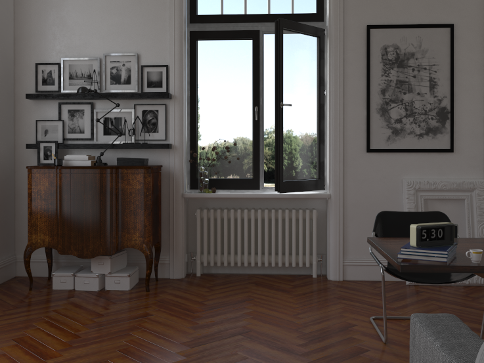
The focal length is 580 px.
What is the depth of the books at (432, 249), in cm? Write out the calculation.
Opposite edges: (400, 247), (454, 250)
Real span ≈ 30.6 cm
Apparent span = √((454 - 400)² + (250 - 247)²) = 54 px
Depth = focal length × real span / apparent span = 580 × 30.6 / 54 = 328.7 cm
